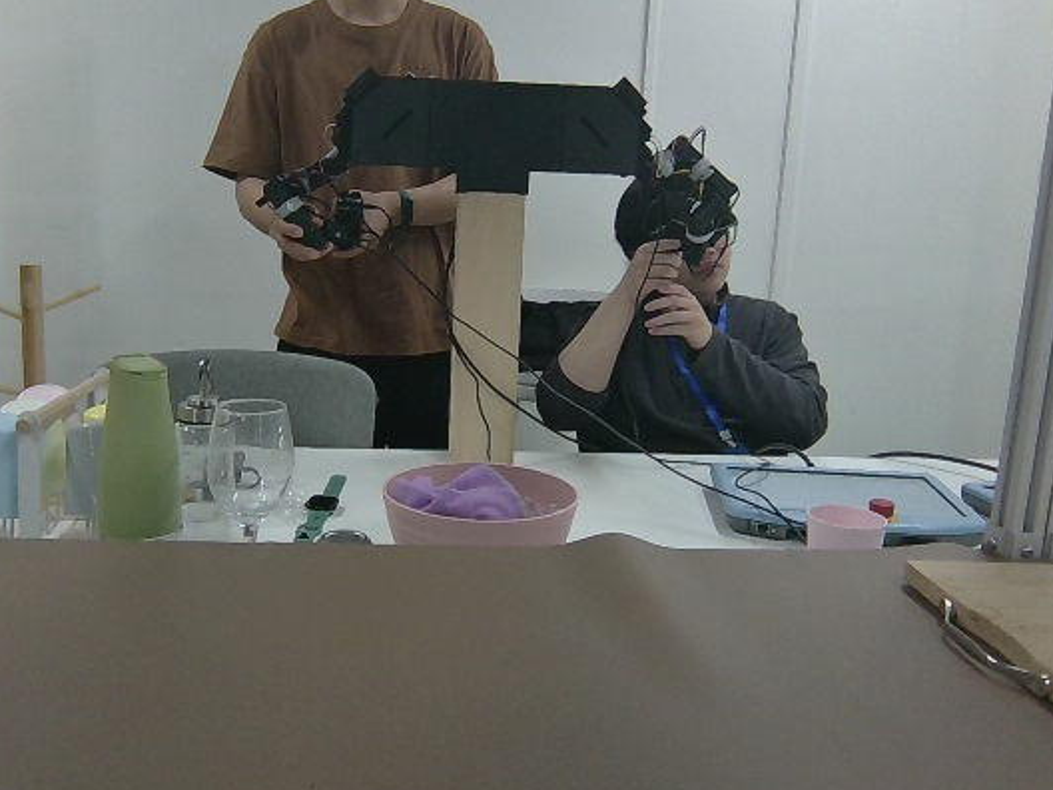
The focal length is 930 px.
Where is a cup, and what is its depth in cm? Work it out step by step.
Position in the image: (834, 525)
Edges: (806, 526), (884, 526)
Apparent span = 884 - 806 = 78 px
Physical span ≈ 7.3 cm
Depth = focal length · physical span / apparent span = 930 · 7.3 / 78 = 87.0 cm
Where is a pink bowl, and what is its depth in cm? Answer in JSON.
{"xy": [537, 491], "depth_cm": 98.3}
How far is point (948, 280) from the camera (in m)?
2.690
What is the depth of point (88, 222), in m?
2.468
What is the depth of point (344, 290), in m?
1.650
